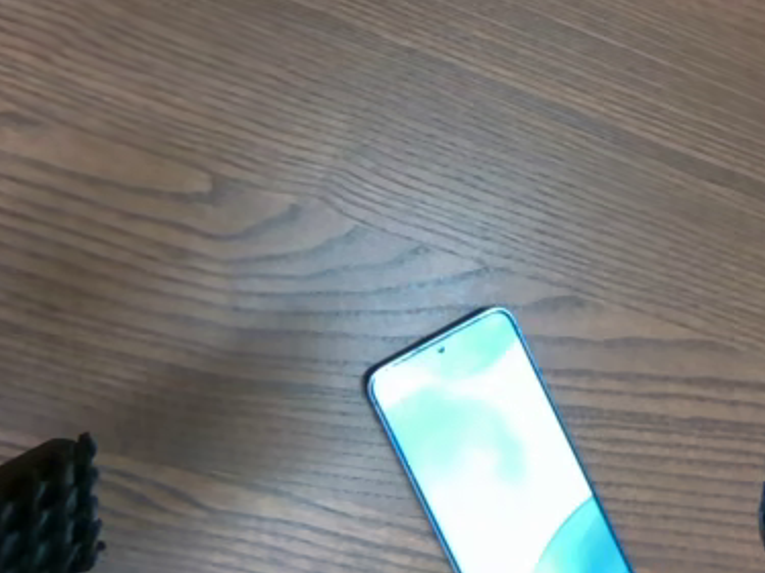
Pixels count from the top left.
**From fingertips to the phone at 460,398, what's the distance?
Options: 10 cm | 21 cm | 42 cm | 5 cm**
21 cm

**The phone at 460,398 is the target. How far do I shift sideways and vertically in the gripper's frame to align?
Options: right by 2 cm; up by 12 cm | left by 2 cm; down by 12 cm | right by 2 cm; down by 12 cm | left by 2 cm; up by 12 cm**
right by 2 cm; down by 12 cm

